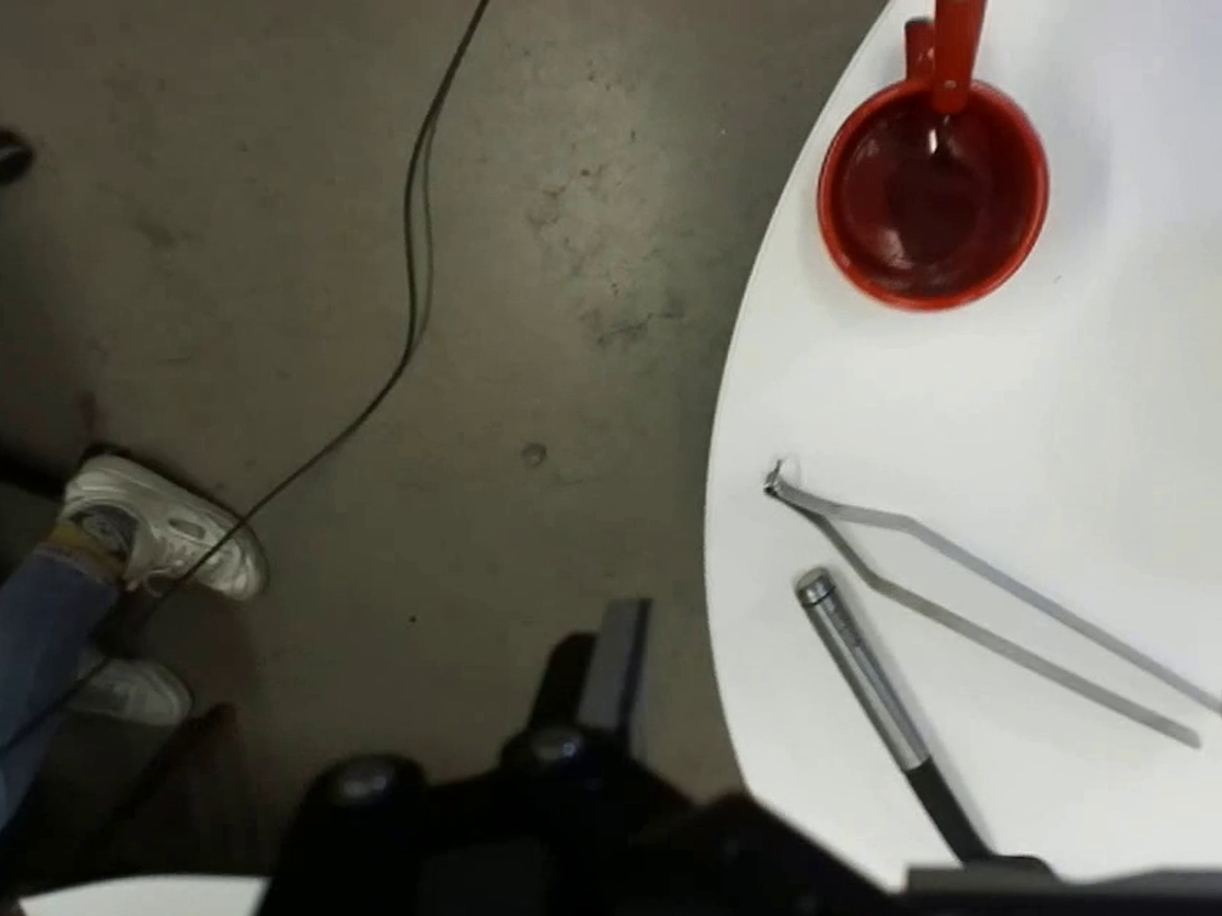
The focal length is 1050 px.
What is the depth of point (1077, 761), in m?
0.587
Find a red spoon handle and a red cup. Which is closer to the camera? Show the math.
Red spoon handle: pixel (947, 83), depth ≈ 39.3 cm
Red cup: pixel (928, 241), depth ≈ 47.2 cm
Comparison: 39.3 < 47.2
Answer: red spoon handle
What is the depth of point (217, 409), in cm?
143.5
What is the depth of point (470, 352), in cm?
135.6
